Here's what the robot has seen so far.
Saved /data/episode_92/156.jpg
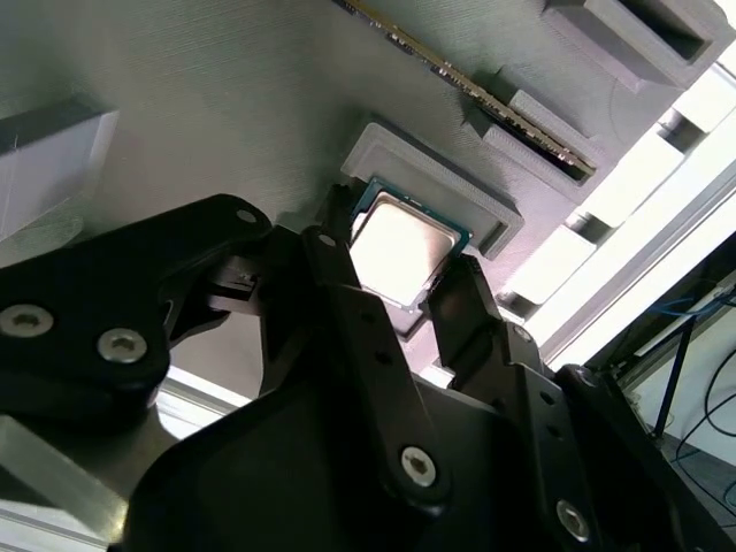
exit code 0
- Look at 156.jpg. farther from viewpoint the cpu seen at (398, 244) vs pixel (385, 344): The cpu seen at (398, 244).
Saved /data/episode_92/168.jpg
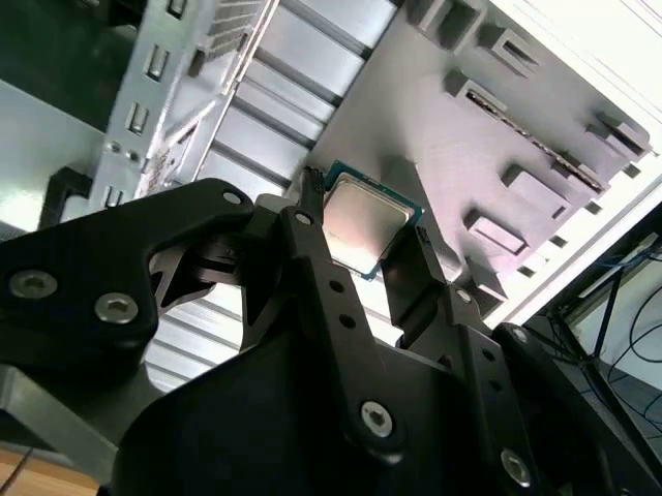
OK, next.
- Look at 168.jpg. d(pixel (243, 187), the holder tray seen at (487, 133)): 7.9 in.
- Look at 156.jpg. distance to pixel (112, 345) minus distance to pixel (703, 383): -42.5 in.
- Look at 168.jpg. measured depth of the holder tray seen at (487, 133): 12.3 in.
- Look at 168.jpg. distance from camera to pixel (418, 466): 2.6 in.
